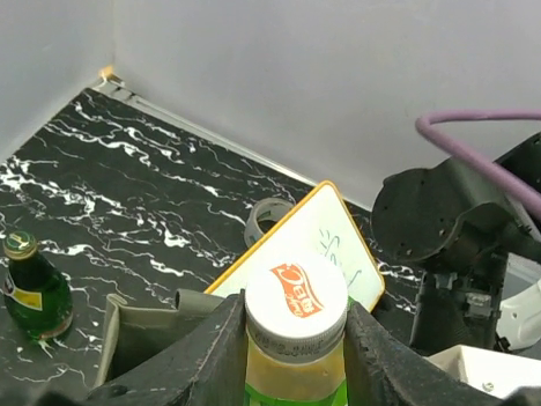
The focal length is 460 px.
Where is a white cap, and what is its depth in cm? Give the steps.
Position in the image: (295, 293)
Opposite edges: (296, 255), (296, 362)
Span in pixels = 362 - 255 = 107 px
Actual span ≈ 3.2 cm
Depth = focal length * actual span / span in pixels = 460 * 3.2 / 107 = 13.8 cm
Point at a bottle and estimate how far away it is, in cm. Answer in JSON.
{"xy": [36, 288], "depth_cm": 47.8}
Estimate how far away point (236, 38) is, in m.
0.76
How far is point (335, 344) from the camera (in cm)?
13.6
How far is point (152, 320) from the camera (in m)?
0.34
